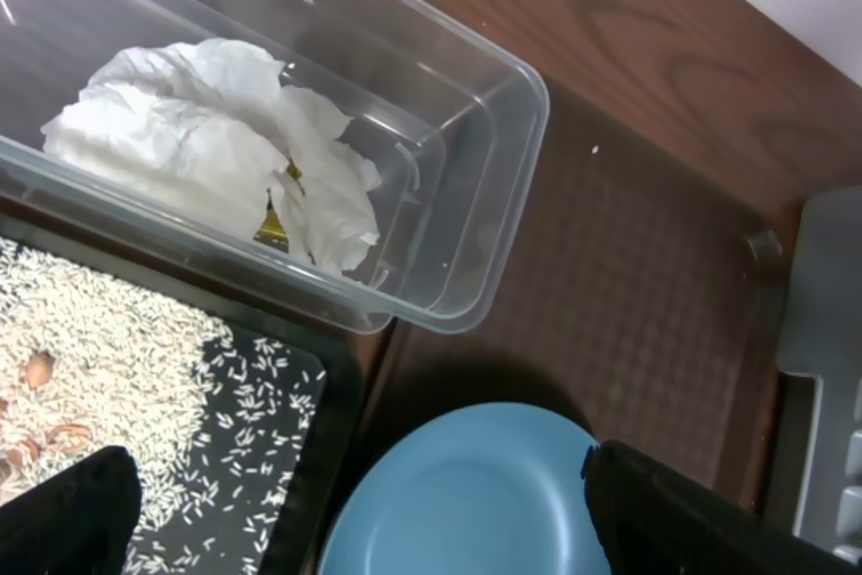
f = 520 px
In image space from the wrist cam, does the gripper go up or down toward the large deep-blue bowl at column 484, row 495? down
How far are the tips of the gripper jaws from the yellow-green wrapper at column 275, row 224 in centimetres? 17.0
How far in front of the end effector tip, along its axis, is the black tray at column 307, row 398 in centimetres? 16.8
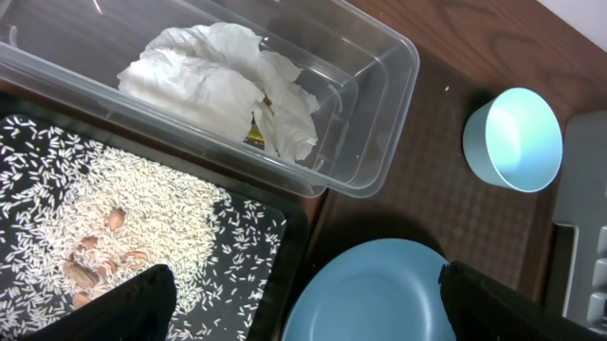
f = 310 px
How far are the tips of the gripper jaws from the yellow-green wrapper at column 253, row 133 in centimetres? 17.0
